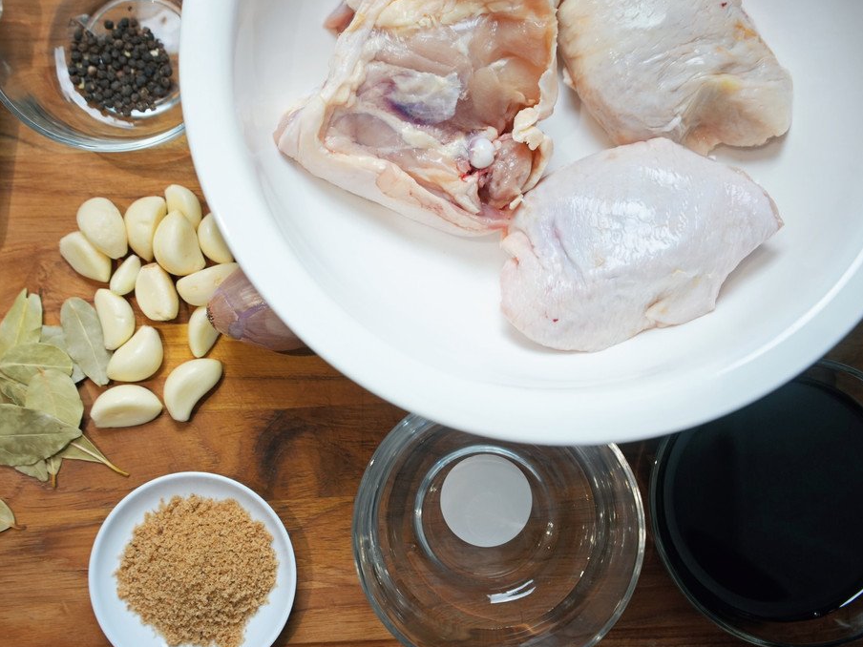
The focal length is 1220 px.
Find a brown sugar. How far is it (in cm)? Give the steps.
Pixel: (199, 570)
Edges: (119, 597), (272, 540)
Apparent size = √((272 − 119)² + (597 − 540)²) = 163 px
Real size ≈ 6.9 cm
Distance from the camera = focal length × real size ÷ apparent size = 1220 × 6.9 ÷ 163 = 51.6 cm
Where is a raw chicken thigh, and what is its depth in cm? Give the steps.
Pixel: (628, 244)
Edges: (501, 297), (762, 189)
Apparent size = √((762 − 501)² + (297 − 189)²) = 282 px
Real size ≈ 10.0 cm
Distance from the camera = focal length × real size ÷ apparent size = 1220 × 10.0 ÷ 282 = 43.3 cm
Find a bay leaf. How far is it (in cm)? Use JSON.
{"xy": [4, 435], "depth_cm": 51.6}
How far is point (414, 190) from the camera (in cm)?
43.0
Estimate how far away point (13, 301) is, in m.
0.524
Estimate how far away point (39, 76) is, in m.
0.532
